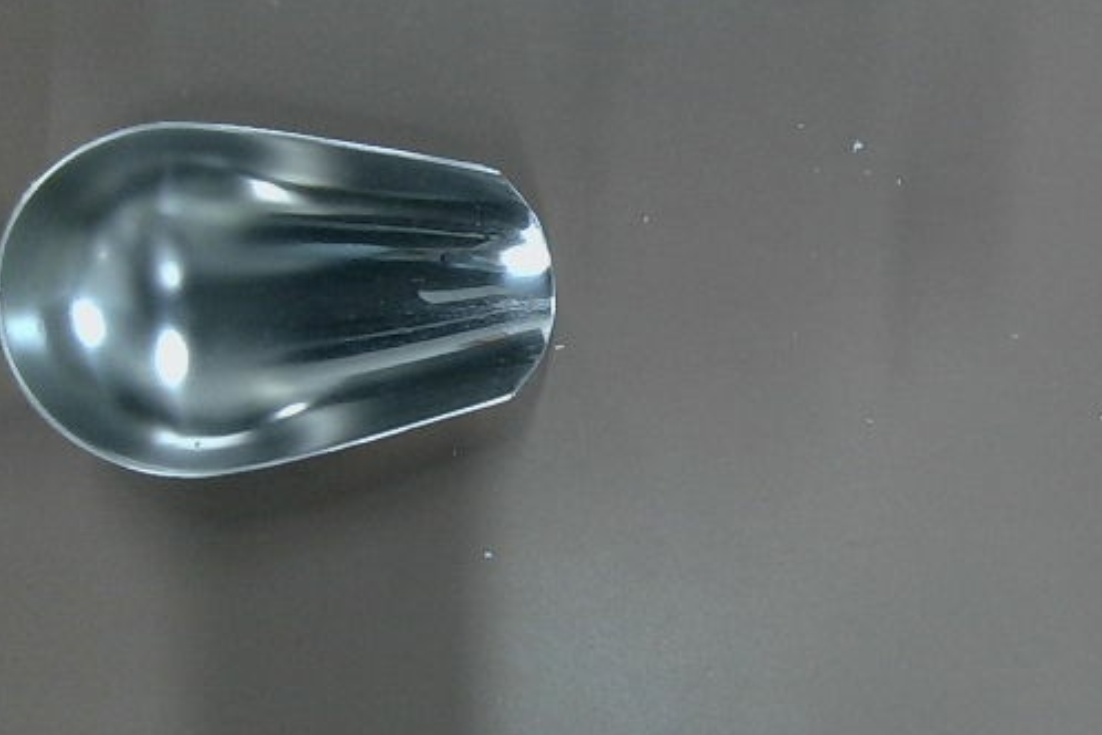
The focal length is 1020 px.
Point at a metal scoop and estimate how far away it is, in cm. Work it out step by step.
Location: (229, 297)
Endpoints: (272, 131), (272, 463)
Size in pixels = 463 - 131 = 332 px
True size ≈ 9.4 cm
Depth = focal length · true size / size in pixels = 1020 · 9.4 / 332 = 28.9 cm
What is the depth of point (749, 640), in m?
0.341
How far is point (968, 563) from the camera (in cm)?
34.1
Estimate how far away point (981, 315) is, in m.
0.333
